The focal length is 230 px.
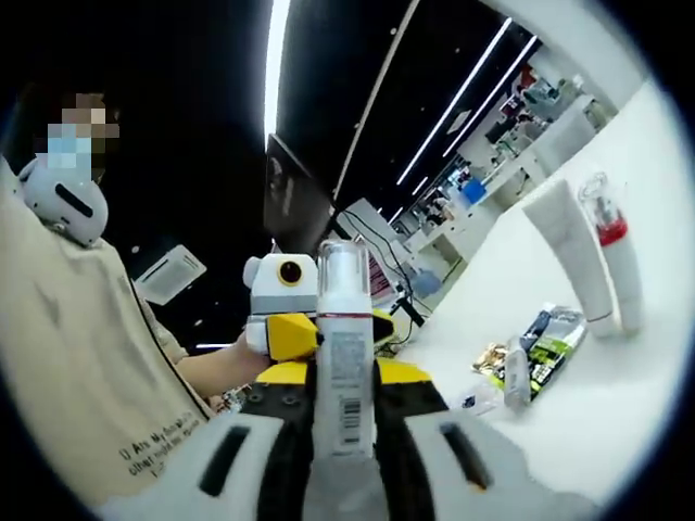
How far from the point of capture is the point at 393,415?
0.066 meters

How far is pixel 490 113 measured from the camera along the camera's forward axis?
347.5cm

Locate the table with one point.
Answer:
(609,401)

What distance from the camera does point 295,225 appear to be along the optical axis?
82.0cm

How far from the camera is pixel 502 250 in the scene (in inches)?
25.41

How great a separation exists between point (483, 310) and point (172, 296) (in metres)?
3.712

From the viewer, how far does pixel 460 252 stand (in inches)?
116.28

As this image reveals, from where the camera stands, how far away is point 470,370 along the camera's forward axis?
12.49 inches

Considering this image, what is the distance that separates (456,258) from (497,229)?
309.9 centimetres

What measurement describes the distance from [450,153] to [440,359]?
5709 mm

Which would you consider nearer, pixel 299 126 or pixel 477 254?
pixel 477 254

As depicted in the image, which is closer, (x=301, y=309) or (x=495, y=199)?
(x=301, y=309)

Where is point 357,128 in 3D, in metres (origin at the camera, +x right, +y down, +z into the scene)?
(0.190, -1.949, 2.979)

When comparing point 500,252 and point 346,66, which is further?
point 346,66

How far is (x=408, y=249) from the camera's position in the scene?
13.496ft

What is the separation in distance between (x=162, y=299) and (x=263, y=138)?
8.687 feet

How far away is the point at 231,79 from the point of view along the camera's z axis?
1283mm

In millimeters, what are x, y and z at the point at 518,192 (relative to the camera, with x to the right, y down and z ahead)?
(2817, -1098, 2799)

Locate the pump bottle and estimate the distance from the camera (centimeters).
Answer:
(345, 346), 10.4 centimeters
